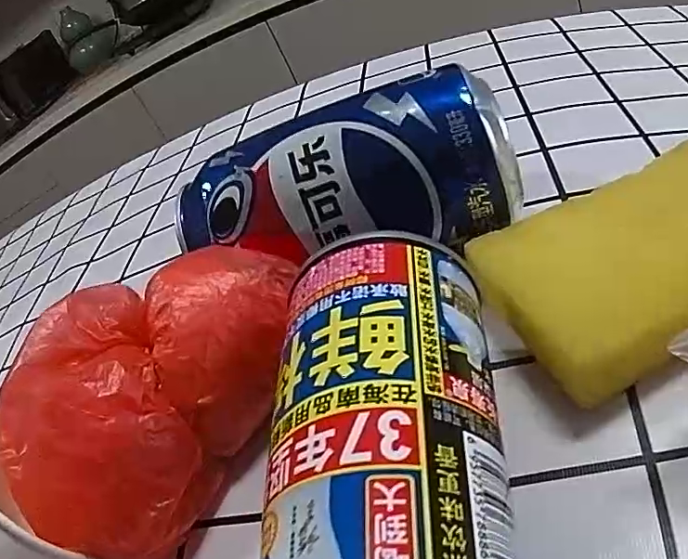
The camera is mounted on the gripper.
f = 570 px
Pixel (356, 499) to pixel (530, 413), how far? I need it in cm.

7.2 centimeters

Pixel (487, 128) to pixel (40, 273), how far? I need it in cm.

34.4 centimeters

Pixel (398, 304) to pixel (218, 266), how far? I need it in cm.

6.5 centimeters

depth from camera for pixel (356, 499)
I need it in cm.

8.5 centimeters

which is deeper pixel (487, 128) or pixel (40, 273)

pixel (40, 273)

